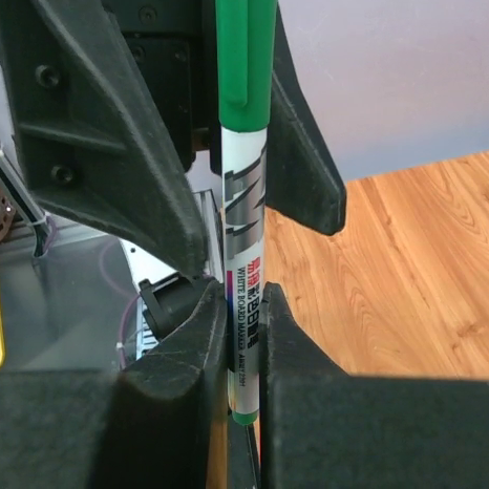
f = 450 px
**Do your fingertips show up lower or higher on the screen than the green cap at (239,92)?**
In the 2D image, the fingertips appear lower than the green cap at (239,92).

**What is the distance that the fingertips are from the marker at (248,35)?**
The fingertips are 3.4 inches from the marker at (248,35).

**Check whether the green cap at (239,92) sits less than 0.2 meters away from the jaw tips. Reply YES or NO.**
YES

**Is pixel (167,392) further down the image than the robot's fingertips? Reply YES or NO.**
YES.

